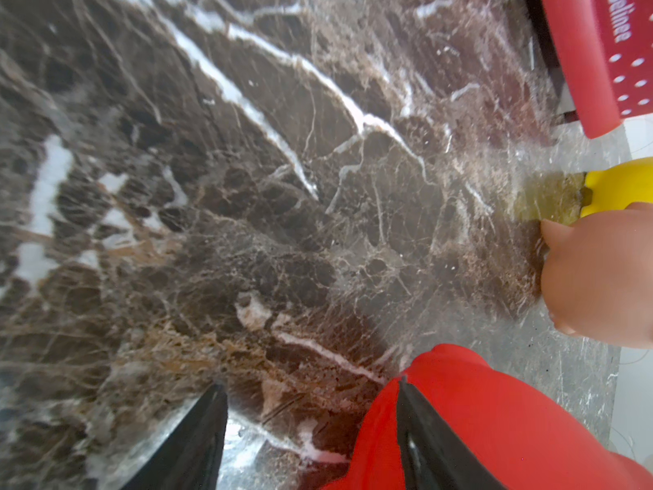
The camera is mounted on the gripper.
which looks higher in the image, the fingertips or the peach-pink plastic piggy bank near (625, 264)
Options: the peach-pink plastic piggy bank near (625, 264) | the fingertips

the peach-pink plastic piggy bank near (625, 264)

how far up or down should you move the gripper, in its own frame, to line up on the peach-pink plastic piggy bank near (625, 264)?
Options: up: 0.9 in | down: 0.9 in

down: 0.9 in

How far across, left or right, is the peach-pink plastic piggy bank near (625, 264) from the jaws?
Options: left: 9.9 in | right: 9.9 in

right: 9.9 in

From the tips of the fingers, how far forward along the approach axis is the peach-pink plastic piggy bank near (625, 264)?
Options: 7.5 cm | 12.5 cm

12.5 cm

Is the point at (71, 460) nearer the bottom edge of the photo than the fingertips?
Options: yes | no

yes

